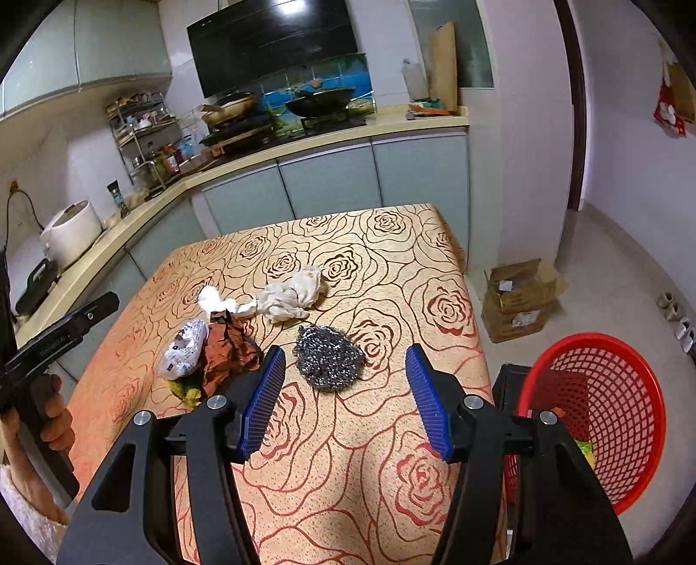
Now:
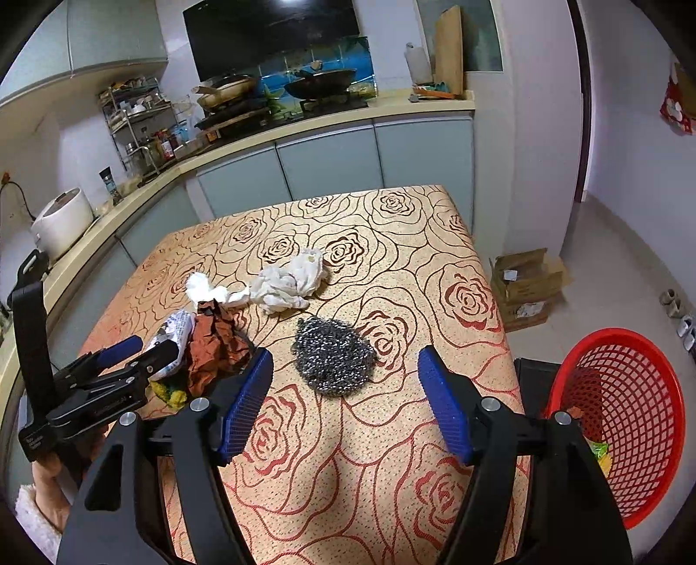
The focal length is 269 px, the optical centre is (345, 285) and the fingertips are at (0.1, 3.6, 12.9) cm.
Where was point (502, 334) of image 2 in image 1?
[476, 339]
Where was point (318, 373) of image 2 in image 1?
[315, 371]
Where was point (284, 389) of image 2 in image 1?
[287, 386]
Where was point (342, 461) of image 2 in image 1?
[334, 445]
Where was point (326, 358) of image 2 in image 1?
[321, 358]
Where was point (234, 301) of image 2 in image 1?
[243, 312]
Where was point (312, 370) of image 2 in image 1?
[310, 368]
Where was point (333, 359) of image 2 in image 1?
[328, 359]
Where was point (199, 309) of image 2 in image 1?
[212, 318]
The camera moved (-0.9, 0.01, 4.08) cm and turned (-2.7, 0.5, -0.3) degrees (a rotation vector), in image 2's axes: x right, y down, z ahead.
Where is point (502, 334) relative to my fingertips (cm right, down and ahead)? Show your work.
In image 1: (476, 339)
Lens distortion: too large to triangulate
Depth: about 20.4 cm
Right of the camera: about 13.7 cm
Down from the camera: about 4.3 cm
From the fingertips = (right, down, depth) - fingertips = (13.7, 4.3, 20.4) - (0.1, 3.6, 12.9) = (13.6, 0.7, 7.5) cm
Between the fingers? no
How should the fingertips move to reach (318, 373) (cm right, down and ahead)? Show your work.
In image 1: (315, 371)
Lens distortion: small
With the camera's turn undone = (315, 371) rotated by (2.7, -0.5, 0.3) degrees = (313, 357)
Shift in y = 357 - 373 = -16 px
Pixels from centre = 357 - 285 = 72 px
Depth = (focal length * move down - pixels from centre * move ahead) / shift = (269 * 0.01 - 72 * 4.08) / (-16) = (2.69 - 293.76) / (-16) = -291.07 / (-16) = 18.2 cm
Right of the camera: about -2.0 cm
Down from the camera: about 6.3 cm
From the fingertips = (right, down, depth) - fingertips = (-2.0, 6.3, 18.2) - (0.1, 3.6, 12.9) = (-2.1, 2.7, 5.3) cm
Between the fingers? no
